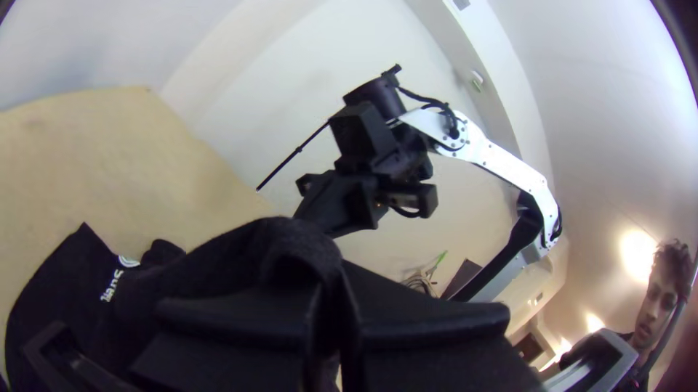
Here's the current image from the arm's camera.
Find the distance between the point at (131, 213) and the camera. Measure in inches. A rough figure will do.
7 inches
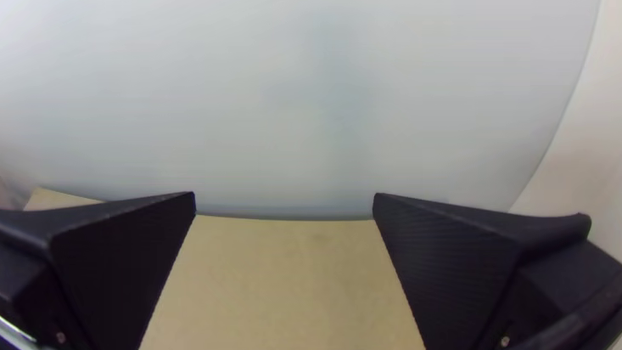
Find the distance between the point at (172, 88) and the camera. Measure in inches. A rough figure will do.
17 inches
